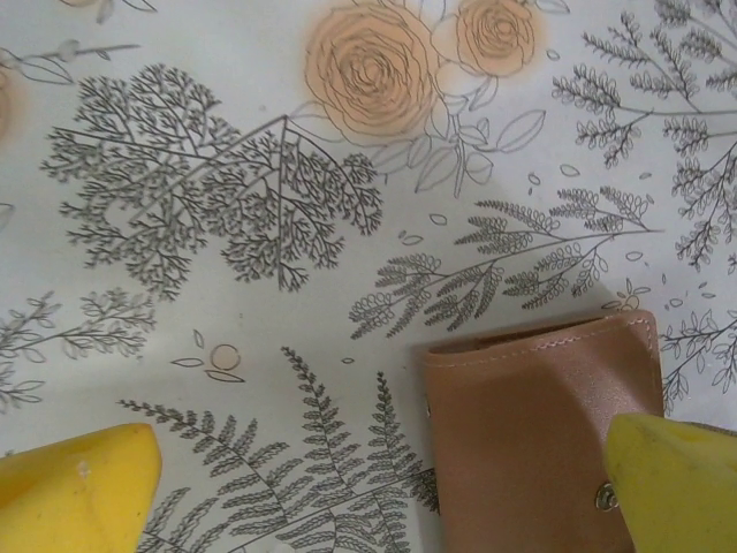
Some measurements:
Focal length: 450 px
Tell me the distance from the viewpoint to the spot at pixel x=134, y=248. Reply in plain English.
It's roughly 11.6 centimetres from the lens.

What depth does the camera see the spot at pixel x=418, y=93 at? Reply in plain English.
Roughly 13.2 centimetres from the viewpoint.

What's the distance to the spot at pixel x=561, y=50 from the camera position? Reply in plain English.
The camera is 14.2 centimetres from the spot at pixel x=561, y=50.

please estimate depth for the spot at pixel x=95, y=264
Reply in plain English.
Maybe 11.4 centimetres.

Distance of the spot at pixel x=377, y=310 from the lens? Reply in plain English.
13.0 centimetres or so.

